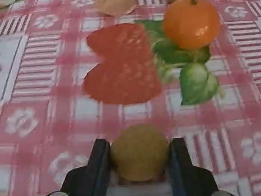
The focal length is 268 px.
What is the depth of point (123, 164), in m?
0.11
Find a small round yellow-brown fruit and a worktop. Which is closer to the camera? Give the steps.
Small round yellow-brown fruit: pixel (139, 152), depth ≈ 10.5 cm
Worktop: pixel (232, 89), depth ≈ 15.3 cm
Comparison: 10.5 < 15.3
Closer to the camera: small round yellow-brown fruit
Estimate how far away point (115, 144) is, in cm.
11.1
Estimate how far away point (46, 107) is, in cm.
14.7
